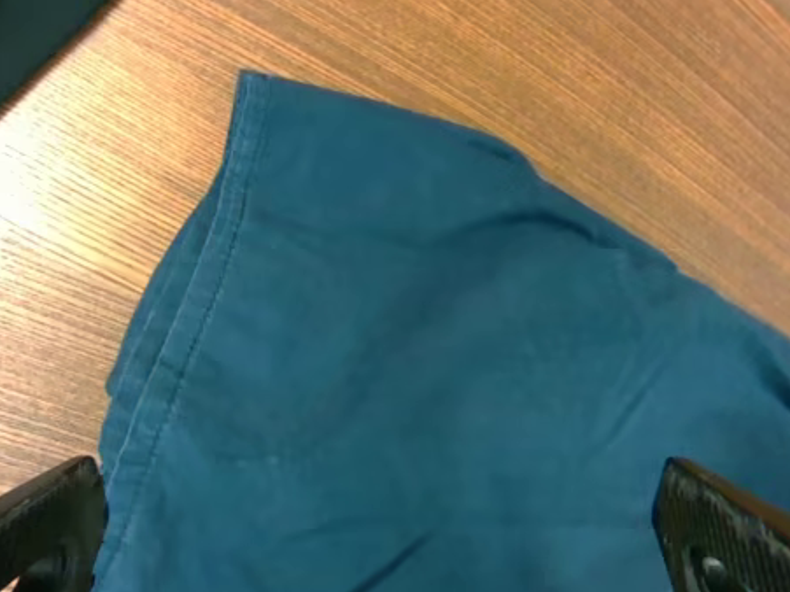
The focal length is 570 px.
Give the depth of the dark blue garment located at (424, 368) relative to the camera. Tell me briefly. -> Close to 29.2 centimetres.
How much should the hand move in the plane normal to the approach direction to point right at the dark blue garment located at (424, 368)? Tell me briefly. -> Shift 2.0 centimetres to the right and 9.5 centimetres down.
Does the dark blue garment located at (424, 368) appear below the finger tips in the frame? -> No.
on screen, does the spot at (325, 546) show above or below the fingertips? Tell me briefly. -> In the camera image, the spot at (325, 546) is below the fingertips.
